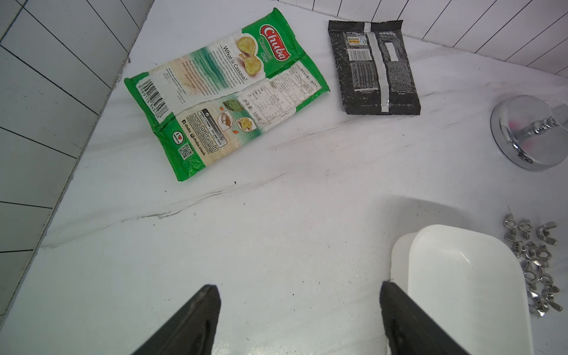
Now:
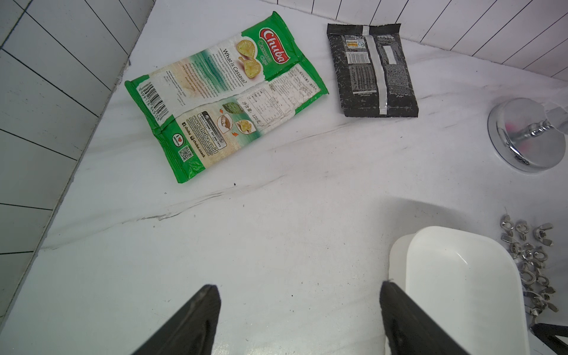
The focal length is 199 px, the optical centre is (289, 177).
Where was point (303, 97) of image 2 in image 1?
[304, 94]
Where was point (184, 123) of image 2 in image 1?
[184, 121]
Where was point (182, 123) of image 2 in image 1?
[183, 121]
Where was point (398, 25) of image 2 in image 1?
[400, 21]
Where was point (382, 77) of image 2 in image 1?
[384, 74]
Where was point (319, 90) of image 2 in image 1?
[320, 87]
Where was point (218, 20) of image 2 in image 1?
[218, 17]
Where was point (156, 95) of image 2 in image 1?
[156, 92]
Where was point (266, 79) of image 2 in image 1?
[267, 76]
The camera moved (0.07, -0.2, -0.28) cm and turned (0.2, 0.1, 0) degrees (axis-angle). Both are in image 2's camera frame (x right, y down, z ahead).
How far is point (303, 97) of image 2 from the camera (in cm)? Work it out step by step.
Same point in image 1: (304, 94)
Lens distortion: small
Corrected for the turn = (304, 94) rotated by (-0.2, -0.1, 0) degrees = (304, 95)
Disparity in y = 95 - 97 = -2 px, too small to triangulate
Depth by eye ≈ 35.2 cm
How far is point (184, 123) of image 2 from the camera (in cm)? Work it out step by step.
Same point in image 1: (184, 121)
Lens distortion: small
Corrected for the turn = (184, 121) rotated by (-0.2, -0.1, 0) degrees = (184, 122)
Disparity in y = 122 - 123 = -1 px, too small to triangulate
Depth by eye ≈ 29.9 cm
